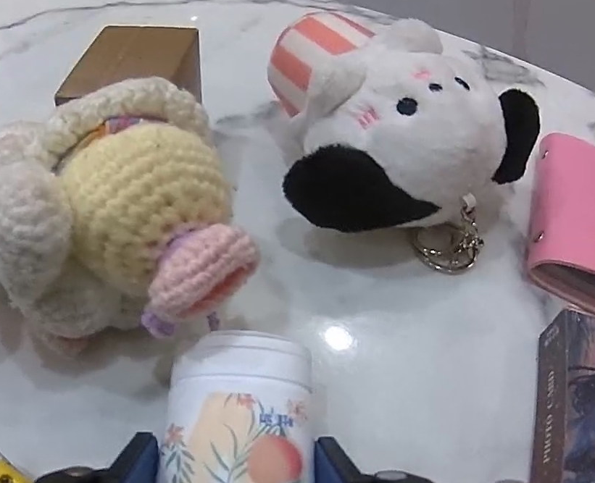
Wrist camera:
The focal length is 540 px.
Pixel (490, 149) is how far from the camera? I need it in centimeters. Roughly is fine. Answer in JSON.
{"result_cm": 19}

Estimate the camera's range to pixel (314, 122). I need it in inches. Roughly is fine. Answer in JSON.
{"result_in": 8}

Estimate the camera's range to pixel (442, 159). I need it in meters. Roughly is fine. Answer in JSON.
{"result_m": 0.18}

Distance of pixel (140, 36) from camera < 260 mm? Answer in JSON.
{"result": true}

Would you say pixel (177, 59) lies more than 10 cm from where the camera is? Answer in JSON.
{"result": true}

